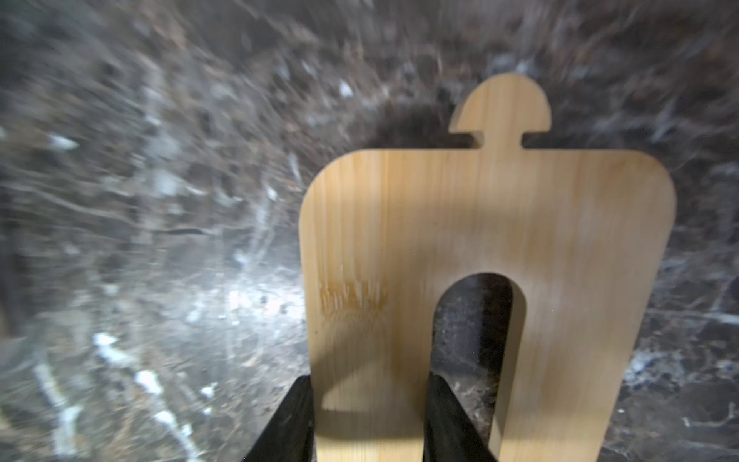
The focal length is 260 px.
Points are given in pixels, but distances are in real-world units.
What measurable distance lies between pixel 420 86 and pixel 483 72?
23 mm

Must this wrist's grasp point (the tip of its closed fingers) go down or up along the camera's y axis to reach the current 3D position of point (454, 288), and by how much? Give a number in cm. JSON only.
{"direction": "up", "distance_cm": 3.1}

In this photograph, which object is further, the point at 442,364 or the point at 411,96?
the point at 442,364

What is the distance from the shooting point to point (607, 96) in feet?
0.30

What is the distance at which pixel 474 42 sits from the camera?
0.09 meters

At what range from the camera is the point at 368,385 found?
3.33 inches

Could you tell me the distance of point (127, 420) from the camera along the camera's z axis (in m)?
0.13

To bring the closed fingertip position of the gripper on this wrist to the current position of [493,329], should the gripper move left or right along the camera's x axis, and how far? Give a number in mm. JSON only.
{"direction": "right", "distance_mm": 53}

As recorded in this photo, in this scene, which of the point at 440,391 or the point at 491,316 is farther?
the point at 491,316

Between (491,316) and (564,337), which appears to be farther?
(491,316)

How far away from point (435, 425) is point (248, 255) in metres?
0.09

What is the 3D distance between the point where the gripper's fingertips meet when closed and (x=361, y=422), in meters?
0.01

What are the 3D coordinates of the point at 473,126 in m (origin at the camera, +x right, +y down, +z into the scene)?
(0.028, -0.027, 0.068)

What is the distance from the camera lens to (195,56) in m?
0.09

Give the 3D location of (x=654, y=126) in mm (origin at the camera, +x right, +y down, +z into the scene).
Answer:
(104, -37, 93)

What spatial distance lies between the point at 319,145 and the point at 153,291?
0.306 feet

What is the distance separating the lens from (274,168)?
0.10 meters

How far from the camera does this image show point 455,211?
7.3 centimetres

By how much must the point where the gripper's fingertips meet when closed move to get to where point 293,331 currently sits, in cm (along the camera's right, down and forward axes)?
(-3.2, -1.2, 1.8)

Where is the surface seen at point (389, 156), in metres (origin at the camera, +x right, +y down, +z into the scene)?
(0.006, -0.020, 0.069)

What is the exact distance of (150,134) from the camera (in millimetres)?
99

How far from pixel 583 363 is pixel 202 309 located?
0.482 feet

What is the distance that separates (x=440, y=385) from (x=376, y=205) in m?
0.06

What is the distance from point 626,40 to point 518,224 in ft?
0.25

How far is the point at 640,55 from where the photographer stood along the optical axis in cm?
8.9
